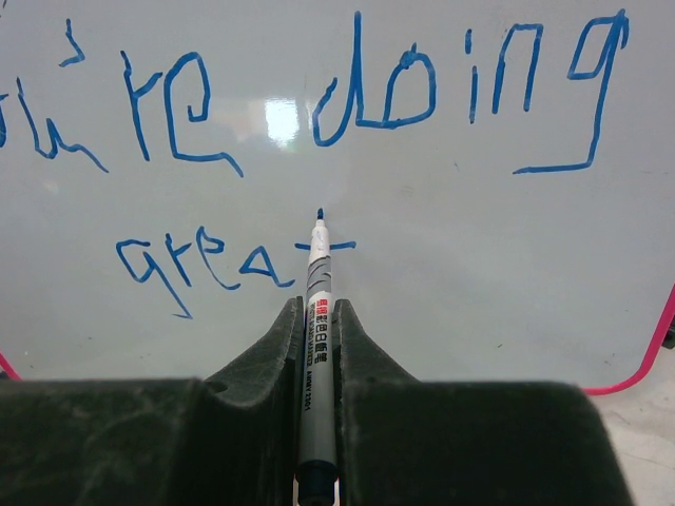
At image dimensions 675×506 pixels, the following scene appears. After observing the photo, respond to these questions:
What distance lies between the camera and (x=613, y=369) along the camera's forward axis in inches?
9.18

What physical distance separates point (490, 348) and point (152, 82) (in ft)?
0.72

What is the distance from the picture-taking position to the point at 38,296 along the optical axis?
0.826ft

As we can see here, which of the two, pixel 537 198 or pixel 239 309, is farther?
pixel 239 309

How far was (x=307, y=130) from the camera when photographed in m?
0.18

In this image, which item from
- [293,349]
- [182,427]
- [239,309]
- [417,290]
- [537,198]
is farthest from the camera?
[239,309]

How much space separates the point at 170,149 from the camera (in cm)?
19.4

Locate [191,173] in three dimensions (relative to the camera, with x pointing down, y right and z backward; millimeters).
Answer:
(-40, -72, -199)

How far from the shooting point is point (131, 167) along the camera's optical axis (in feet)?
0.66

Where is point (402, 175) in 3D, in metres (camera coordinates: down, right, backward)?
(-0.037, 0.028, -0.188)

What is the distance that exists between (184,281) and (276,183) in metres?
0.09

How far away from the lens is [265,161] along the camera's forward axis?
0.19 meters

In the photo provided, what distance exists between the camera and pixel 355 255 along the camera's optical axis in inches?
8.38

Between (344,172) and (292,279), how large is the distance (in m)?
0.07

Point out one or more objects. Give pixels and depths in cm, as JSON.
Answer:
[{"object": "grey-white blue-tipped marker", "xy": [316, 316], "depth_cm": 13.1}]

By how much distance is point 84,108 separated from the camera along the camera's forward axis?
0.617ft

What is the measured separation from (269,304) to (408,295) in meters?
0.08

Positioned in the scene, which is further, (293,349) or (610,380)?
(610,380)
